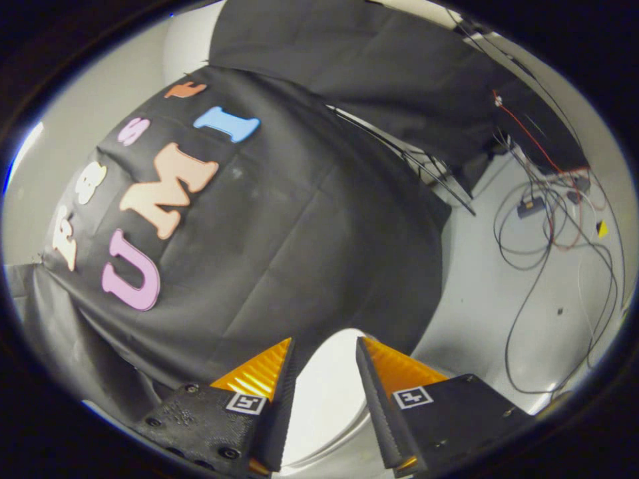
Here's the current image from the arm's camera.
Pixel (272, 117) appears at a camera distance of 701 mm.
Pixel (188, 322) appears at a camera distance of 581 mm.
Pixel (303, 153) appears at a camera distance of 688 mm.
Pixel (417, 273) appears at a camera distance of 686 mm.
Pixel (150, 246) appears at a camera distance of 616 mm.
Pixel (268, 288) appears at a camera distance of 621 mm.
